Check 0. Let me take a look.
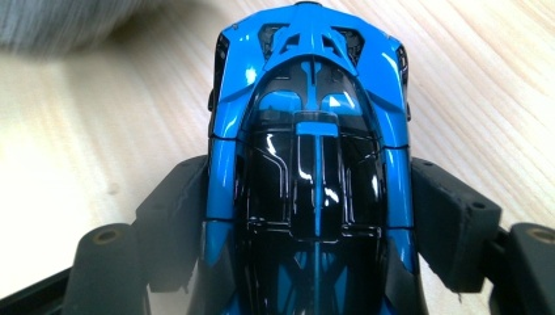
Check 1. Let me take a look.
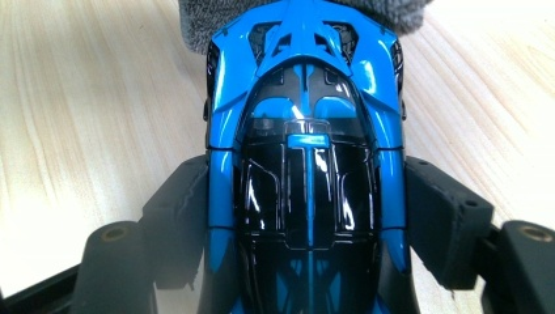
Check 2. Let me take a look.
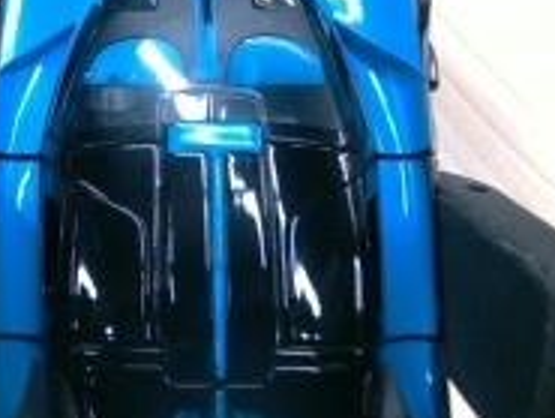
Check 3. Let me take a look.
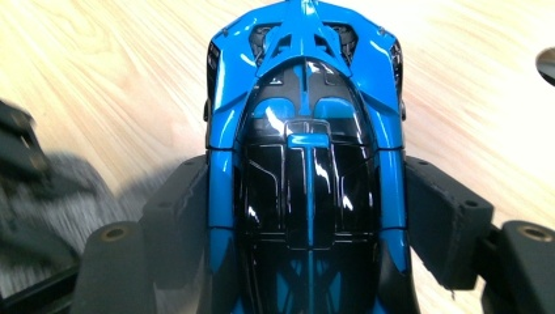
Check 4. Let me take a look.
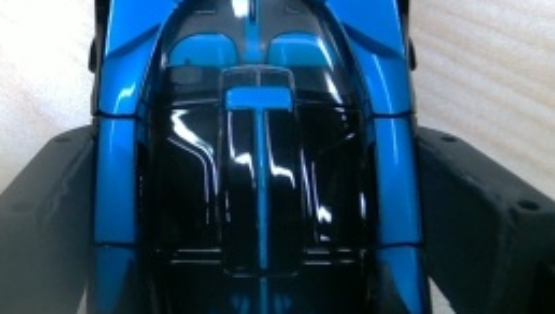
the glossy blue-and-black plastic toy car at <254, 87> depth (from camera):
7.9 centimeters
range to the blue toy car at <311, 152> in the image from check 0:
7.6 centimeters
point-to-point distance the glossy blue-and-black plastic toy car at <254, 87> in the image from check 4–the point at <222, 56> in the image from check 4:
0.8 centimeters
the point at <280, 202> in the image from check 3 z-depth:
7.7 centimeters
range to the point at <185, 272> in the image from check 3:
6.6 centimeters
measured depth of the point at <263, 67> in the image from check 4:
8.0 centimeters
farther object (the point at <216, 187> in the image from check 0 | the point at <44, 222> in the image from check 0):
the point at <44, 222> in the image from check 0
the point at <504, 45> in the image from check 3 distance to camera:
24.5 centimeters
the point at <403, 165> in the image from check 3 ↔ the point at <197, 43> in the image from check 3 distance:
24.7 centimeters
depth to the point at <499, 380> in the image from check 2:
8.0 centimeters
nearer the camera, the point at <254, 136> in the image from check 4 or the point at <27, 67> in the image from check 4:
the point at <254, 136> in the image from check 4
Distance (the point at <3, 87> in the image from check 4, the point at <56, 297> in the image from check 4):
7.8 centimeters
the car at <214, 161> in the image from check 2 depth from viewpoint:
7.8 centimeters
